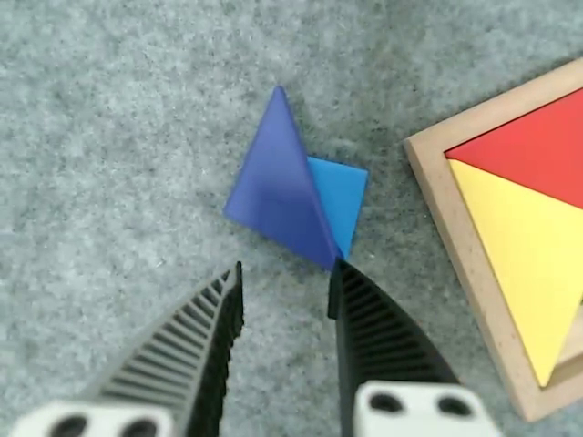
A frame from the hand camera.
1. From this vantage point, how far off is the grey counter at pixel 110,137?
15.0 cm
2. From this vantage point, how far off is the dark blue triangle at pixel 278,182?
14.0 cm
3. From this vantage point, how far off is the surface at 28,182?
14.9 cm
